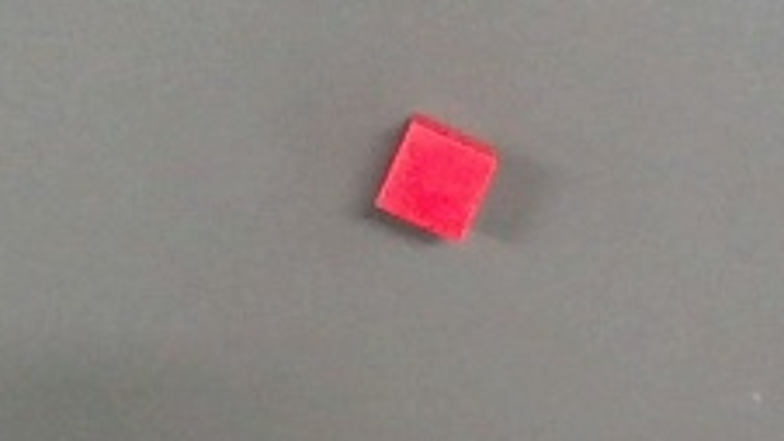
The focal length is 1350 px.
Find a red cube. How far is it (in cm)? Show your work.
Location: (442, 171)
Endpoints: (417, 228), (459, 133)
Size in pixels = √((459 − 417)² + (228 − 133)²) = 104 px
Physical size ≈ 4.0 cm
Distance = focal length × physical size ÷ size in pixels = 1350 × 4.0 ÷ 104 = 51.9 cm
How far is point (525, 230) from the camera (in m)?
0.56
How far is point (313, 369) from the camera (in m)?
0.56
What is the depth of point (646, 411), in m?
0.57
